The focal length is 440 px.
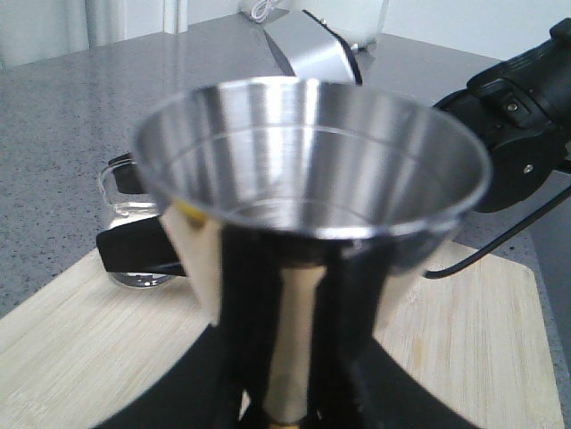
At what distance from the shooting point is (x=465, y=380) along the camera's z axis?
241 mm

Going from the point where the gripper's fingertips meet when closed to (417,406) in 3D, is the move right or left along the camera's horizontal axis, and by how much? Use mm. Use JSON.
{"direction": "right", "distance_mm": 18}

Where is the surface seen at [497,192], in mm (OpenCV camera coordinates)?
(130, -2, 273)

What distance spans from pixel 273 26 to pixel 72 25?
0.549 m

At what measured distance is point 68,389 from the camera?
19.8 cm

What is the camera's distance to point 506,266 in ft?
1.118

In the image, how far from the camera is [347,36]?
99.3cm

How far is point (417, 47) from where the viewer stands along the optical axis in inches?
46.96

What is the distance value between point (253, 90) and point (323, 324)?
0.060 meters

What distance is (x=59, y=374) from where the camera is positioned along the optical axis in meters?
0.203

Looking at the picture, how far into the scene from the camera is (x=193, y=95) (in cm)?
9.4

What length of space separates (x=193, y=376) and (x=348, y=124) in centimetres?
6.6

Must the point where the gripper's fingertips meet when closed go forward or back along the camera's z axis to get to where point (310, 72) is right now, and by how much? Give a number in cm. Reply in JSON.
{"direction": "forward", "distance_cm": 8.2}

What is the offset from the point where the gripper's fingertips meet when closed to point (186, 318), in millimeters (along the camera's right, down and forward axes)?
(-55, 34, 127)

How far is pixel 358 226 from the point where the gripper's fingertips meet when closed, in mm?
32

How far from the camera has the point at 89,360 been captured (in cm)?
21.2

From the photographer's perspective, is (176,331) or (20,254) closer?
(176,331)

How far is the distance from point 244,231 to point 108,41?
77.4cm

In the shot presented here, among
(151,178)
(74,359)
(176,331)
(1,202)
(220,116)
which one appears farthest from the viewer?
(1,202)

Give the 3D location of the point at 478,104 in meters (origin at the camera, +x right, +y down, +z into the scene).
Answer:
(0.119, -0.057, 0.274)

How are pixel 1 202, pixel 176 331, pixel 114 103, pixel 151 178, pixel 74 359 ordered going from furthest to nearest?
pixel 114 103 > pixel 1 202 > pixel 176 331 > pixel 74 359 > pixel 151 178

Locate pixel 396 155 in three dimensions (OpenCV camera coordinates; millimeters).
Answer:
(26, -9, 102)

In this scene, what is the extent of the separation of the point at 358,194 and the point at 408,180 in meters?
0.014

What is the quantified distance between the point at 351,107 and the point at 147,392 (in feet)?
0.240

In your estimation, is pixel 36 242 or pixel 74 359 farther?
pixel 36 242

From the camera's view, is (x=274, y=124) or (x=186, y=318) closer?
(x=274, y=124)

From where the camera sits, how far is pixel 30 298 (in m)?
0.235
